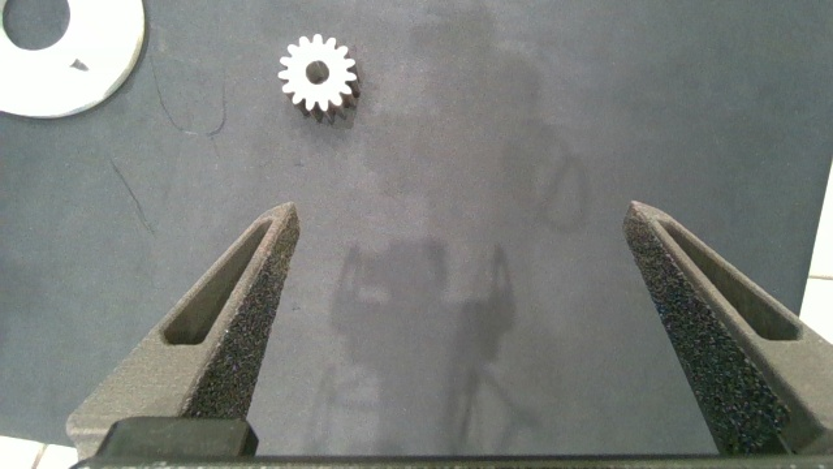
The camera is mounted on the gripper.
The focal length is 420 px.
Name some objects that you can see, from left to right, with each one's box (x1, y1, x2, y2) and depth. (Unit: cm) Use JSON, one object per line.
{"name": "white ring", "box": [0, 0, 144, 117], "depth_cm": 29.0}
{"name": "white gear", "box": [277, 34, 358, 115], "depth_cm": 29.2}

